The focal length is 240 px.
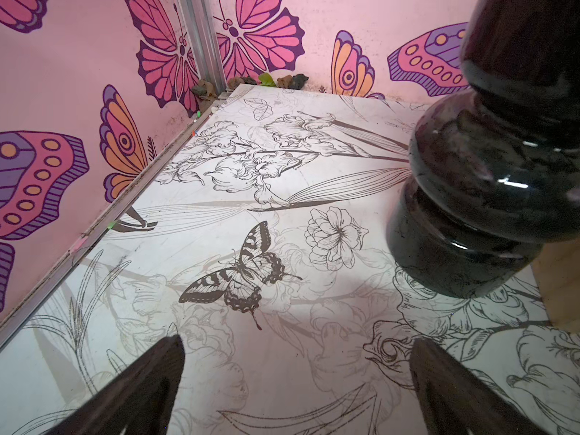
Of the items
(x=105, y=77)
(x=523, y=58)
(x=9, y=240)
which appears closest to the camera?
(x=523, y=58)

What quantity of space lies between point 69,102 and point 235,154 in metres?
0.17

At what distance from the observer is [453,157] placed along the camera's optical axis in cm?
12.0

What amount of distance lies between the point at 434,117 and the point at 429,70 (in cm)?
29.1

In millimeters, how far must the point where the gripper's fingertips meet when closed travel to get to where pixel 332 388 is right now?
74

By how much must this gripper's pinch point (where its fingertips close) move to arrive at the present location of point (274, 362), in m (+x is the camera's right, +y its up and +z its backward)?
(-0.013, -0.038, -0.062)

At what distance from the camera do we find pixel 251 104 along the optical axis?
36.5 centimetres

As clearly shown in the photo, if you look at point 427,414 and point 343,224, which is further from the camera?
point 343,224

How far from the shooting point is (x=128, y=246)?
0.22 metres

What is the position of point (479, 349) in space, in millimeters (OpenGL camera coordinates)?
(123, -80, -156)

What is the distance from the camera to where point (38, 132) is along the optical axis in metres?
0.23

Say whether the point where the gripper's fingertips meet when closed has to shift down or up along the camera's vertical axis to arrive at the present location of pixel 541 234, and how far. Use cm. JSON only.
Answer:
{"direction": "up", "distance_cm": 4.2}

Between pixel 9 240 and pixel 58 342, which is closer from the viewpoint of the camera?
pixel 58 342

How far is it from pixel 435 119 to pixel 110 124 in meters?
0.34

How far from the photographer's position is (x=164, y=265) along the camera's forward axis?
20.5cm

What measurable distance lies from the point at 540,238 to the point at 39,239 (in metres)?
0.39

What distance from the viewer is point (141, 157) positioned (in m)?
0.35

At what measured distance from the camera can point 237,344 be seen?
0.17 m

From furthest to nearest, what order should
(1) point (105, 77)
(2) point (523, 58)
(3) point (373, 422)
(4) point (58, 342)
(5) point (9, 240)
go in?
(1) point (105, 77), (5) point (9, 240), (4) point (58, 342), (3) point (373, 422), (2) point (523, 58)

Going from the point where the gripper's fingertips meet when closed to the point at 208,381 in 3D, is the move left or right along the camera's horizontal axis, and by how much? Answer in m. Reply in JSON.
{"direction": "left", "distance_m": 0.053}

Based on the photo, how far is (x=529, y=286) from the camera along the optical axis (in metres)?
0.18

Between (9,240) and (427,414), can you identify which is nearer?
(427,414)

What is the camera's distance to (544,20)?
0.249ft

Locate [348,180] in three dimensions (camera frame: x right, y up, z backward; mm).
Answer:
(62, 37, -257)

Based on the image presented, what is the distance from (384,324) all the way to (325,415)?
6.5 centimetres

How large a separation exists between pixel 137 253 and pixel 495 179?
0.25 meters

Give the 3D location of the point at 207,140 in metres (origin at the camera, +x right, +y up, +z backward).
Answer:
(-0.104, 0.092, -0.312)
